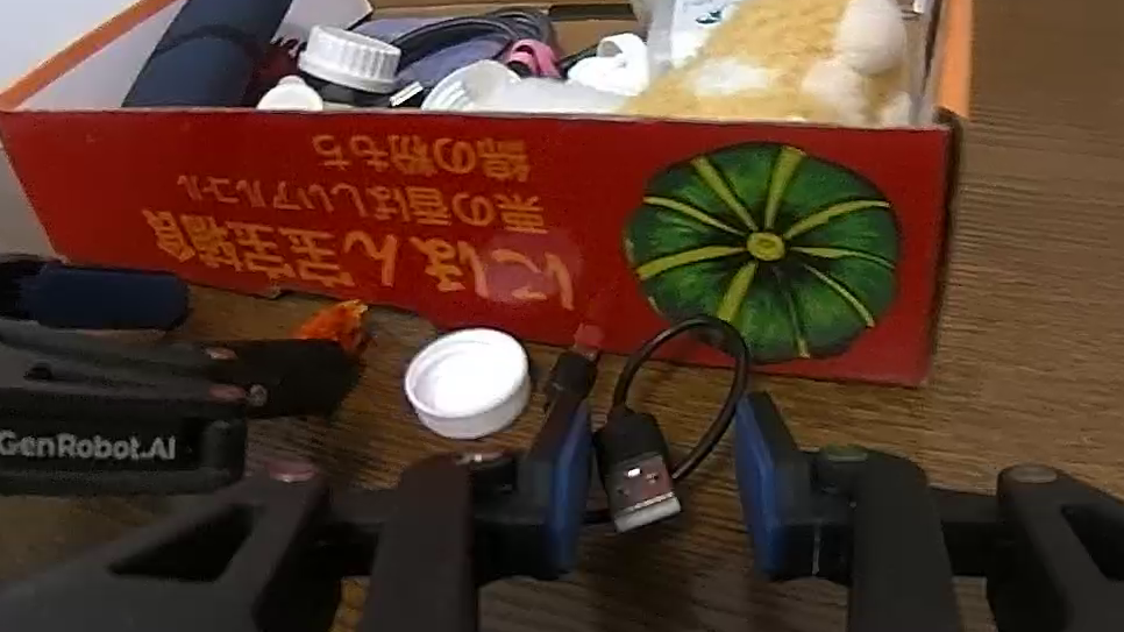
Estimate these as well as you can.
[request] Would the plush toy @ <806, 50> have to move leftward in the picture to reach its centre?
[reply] yes
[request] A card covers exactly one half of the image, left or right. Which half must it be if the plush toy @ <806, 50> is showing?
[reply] left
